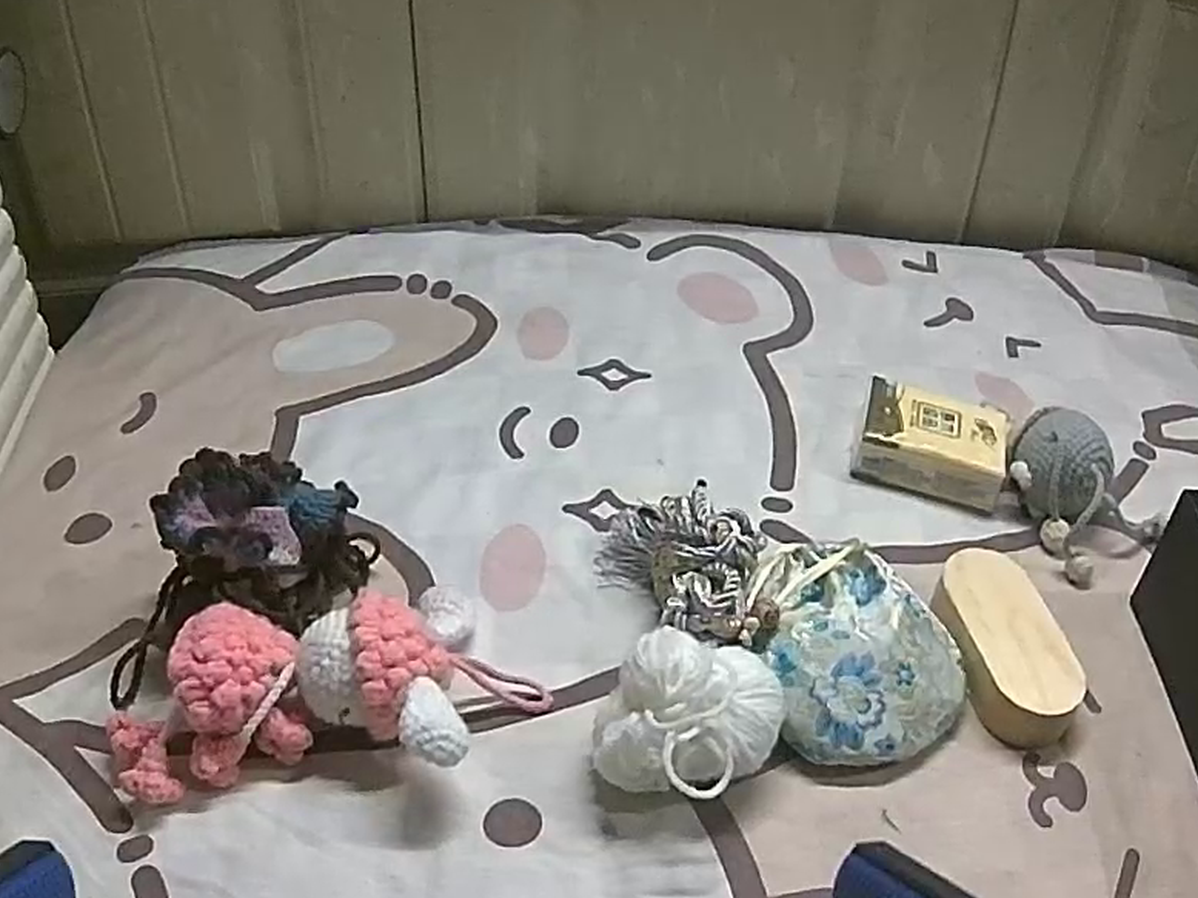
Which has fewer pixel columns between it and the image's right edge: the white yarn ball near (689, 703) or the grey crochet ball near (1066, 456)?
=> the grey crochet ball
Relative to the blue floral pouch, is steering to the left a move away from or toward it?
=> away from
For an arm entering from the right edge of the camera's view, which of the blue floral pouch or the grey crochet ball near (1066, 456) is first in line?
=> the grey crochet ball
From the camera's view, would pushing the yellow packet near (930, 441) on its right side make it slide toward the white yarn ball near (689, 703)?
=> yes
